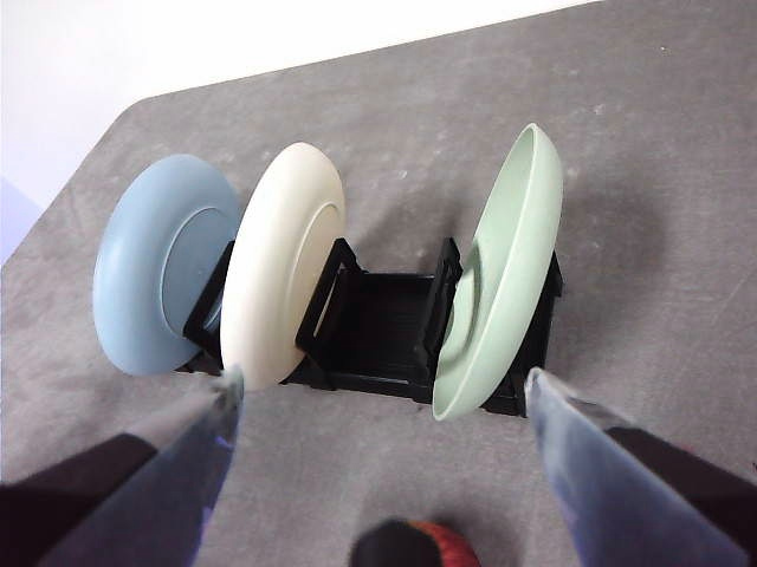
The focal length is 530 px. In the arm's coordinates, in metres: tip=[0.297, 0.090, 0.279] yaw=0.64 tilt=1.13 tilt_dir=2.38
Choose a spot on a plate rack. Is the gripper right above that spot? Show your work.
Plate rack: at (390, 330)
Where the gripper would land: below the picture
Error right in the picture ≈ -0.086 m
Error up in the picture ≈ 0.213 m
Picture right, in the arm's axes = (cos(yaw), sin(yaw)) = (cos(0.64), sin(0.64)) = (0.802, 0.597)
Picture up, in the arm's axes = (-sin(yaw), cos(yaw)) = (-0.597, 0.802)
Move = error right × picture right + error up × picture up = -0.086 × (0.802, 0.597) + 0.213 × (-0.597, 0.802) = (-0.196, 0.119) m
New position = tip + move = (0.297, 0.090) + (-0.196, 0.119) = (0.101, 0.209) m
Length of the move = √((-0.196)² + 0.119²) = 0.229 m
Lined up (within 0.02 m)? 0.229 ≥ 0.02, so no
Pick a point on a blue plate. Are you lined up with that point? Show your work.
Blue plate: at (148, 267)
Where the gripper would land: below the picture
Error right in the picture ≈ -0.240 m
Error up in the picture ≈ 0.216 m
Picture right, in the arm's axes = (cos(yaw), sin(yaw)) = (cos(0.64), sin(0.64)) = (0.802, 0.597)
Picture up, in the arm's axes = (-sin(yaw), cos(yaw)) = (-0.597, 0.802)
Move = error right × picture right + error up × picture up = -0.240 × (0.802, 0.597) + 0.216 × (-0.597, 0.802) = (-0.321, 0.030) m
New position = tip + move = (0.297, 0.090) + (-0.321, 0.030) = (-0.024, 0.120) m
Length of the move = √((-0.321)² + 0.030²) = 0.322 m
Lined up (within 0.02 m)? 0.322 ≥ 0.02, so no
